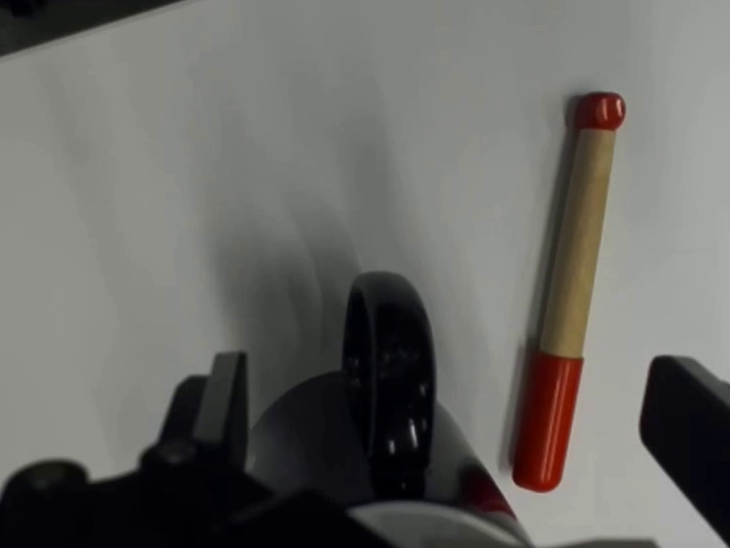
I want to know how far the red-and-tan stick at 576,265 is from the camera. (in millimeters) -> The camera is 260 mm from the red-and-tan stick at 576,265.
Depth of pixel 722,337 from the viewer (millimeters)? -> Close to 282 mm.
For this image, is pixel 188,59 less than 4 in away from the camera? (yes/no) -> No.
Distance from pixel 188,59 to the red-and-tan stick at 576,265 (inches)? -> About 6.0 in, straight-line.
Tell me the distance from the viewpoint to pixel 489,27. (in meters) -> Close to 0.261 m.
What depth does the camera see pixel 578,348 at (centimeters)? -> 26.3 cm from the camera.
